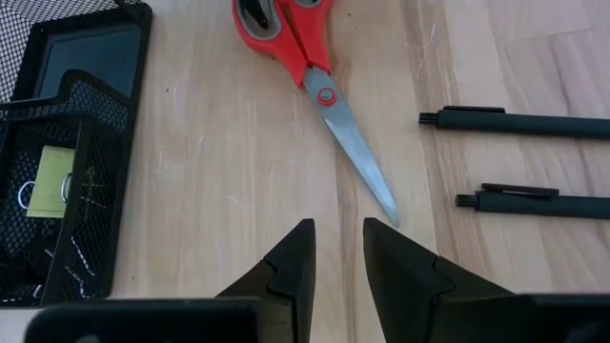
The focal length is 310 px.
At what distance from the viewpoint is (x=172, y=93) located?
208mm

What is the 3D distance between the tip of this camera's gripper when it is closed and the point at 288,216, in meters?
0.064

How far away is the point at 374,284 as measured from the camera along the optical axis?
0.092 metres

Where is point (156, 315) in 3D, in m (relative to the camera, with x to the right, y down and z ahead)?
(-0.017, 0.016, 0.035)

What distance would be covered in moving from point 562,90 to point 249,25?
177 millimetres

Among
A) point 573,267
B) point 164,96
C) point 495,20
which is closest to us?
point 573,267

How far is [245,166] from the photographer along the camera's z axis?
183 millimetres

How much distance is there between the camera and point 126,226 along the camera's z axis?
18.9 centimetres

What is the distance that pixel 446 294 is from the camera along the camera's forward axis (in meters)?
0.057

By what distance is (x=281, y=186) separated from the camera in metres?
0.175

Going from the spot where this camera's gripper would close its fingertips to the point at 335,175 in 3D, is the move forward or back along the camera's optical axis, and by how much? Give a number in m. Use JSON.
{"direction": "forward", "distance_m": 0.061}

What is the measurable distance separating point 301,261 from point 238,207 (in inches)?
4.37

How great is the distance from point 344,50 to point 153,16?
0.151 meters

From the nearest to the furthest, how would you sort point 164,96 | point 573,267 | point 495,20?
1. point 573,267
2. point 495,20
3. point 164,96

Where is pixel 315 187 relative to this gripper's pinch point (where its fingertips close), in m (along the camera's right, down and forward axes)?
(-0.006, -0.012, 0.061)

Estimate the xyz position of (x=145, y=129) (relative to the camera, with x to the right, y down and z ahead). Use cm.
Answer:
(-10.8, -3.1, 20.5)

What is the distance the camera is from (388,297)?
0.081 m

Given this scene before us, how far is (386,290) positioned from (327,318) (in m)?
0.082

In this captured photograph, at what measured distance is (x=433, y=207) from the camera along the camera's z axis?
0.156 meters

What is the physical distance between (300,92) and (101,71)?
153 millimetres

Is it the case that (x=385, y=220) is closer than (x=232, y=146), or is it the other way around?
(x=385, y=220)

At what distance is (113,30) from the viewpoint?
0.762 ft

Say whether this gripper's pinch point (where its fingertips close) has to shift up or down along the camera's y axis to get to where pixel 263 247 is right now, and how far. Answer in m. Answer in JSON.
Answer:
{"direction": "down", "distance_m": 0.020}

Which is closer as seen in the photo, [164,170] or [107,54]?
[164,170]

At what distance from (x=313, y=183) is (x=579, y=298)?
140 millimetres

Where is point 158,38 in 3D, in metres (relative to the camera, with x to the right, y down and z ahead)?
(-0.109, -0.100, 0.223)

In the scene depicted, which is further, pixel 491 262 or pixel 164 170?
pixel 164 170
